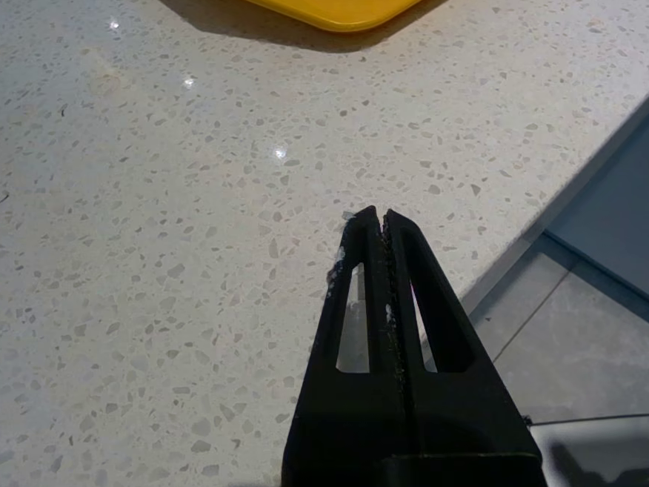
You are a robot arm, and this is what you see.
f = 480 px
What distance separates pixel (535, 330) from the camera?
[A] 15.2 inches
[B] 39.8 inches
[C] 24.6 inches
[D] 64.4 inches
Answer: B
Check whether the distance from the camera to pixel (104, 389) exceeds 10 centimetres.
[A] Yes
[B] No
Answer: A
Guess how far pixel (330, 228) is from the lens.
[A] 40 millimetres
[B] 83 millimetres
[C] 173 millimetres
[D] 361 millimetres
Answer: C
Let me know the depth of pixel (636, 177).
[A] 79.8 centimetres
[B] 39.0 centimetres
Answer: A
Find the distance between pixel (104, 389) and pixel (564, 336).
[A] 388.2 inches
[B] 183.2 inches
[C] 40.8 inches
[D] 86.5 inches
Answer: C
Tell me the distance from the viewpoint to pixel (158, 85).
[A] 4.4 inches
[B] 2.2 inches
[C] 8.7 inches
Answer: C
